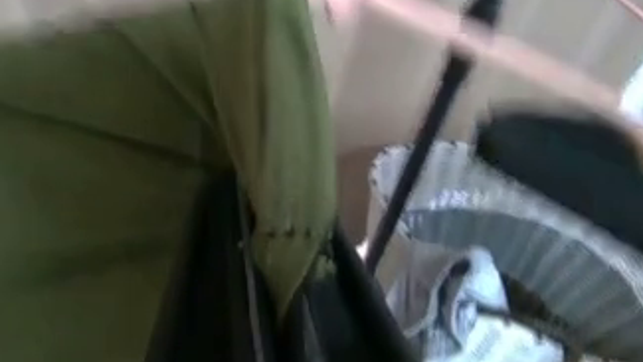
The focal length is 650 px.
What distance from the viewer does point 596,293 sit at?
1144mm

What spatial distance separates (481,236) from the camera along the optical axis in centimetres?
113.5

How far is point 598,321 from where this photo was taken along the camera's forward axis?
116.4 centimetres

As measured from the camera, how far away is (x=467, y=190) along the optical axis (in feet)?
3.575

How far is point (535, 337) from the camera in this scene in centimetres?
82.0

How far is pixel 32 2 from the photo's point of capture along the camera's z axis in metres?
0.608

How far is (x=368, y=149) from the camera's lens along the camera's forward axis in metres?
1.101

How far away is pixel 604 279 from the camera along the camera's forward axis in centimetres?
112.3

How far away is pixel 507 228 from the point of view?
3.683ft
